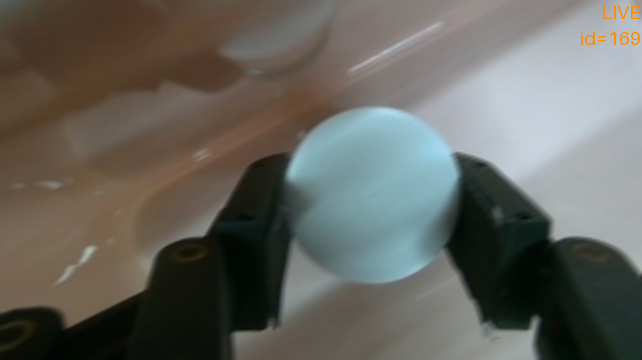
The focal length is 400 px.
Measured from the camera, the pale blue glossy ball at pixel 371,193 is 88 mm away.
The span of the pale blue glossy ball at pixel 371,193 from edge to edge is 40 mm.
